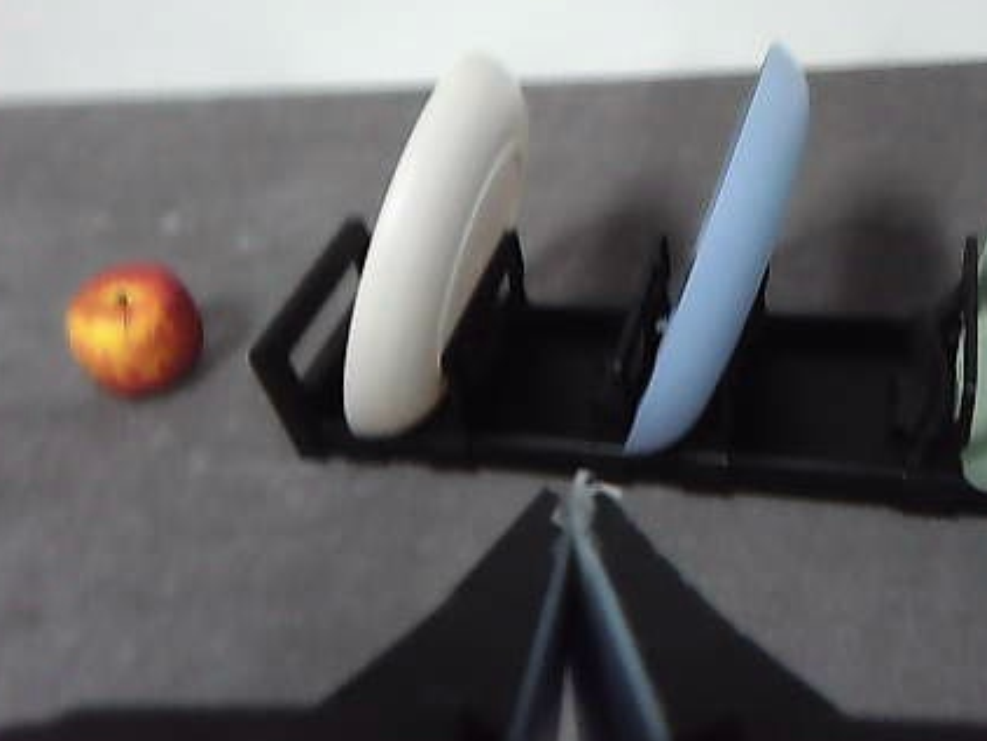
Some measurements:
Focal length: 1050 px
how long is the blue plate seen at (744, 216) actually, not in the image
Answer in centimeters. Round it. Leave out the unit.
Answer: 17
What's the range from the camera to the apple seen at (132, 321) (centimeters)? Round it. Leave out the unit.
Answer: 59
